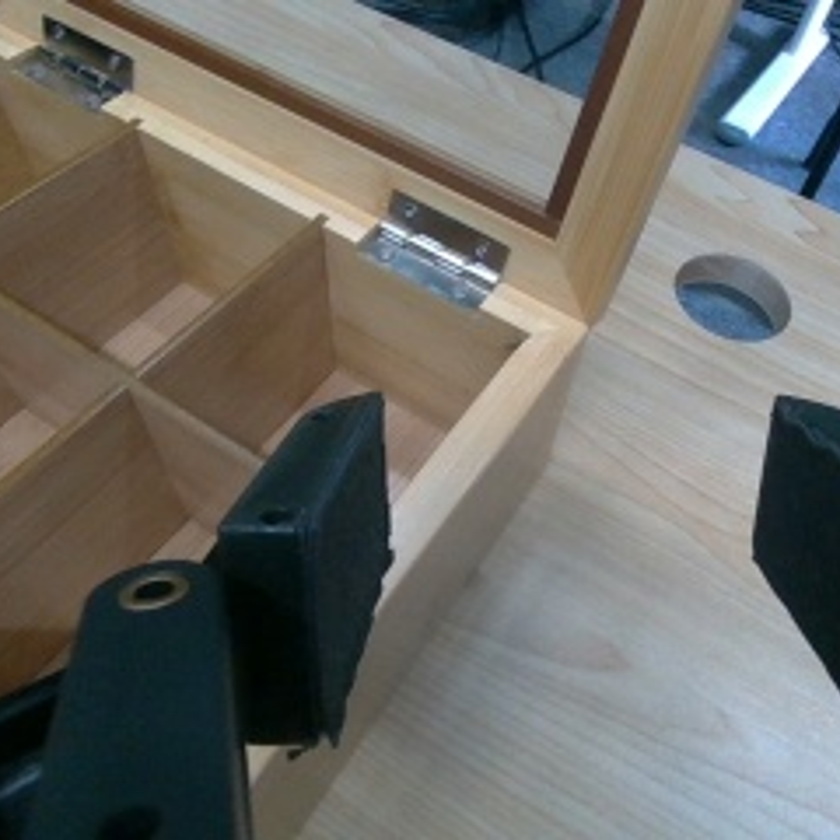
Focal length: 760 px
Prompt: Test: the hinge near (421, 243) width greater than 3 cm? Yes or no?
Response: no

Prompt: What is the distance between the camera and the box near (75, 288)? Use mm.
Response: The depth is 235 mm.

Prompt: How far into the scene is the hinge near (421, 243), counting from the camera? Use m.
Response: Close to 0.209 m.

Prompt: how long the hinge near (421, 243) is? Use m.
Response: Roughly 0.037 m at its longest.

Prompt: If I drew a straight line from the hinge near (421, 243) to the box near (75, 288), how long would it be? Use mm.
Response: Roughly 113 mm in a straight line.

